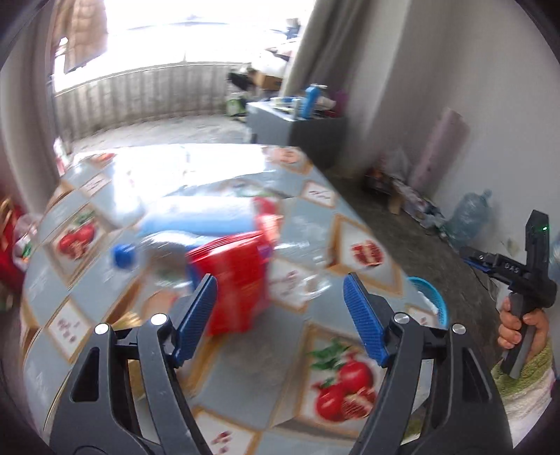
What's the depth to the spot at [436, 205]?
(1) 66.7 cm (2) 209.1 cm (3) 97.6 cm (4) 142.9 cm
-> 4
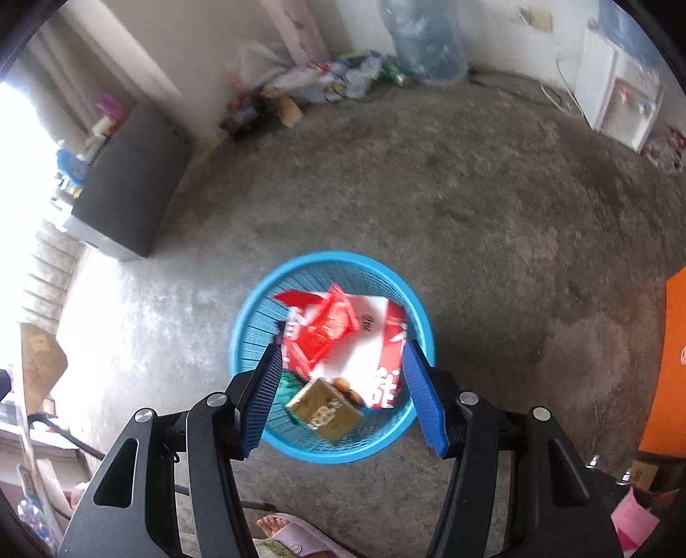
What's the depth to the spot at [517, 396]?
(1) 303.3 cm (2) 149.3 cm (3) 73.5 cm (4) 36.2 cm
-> 4
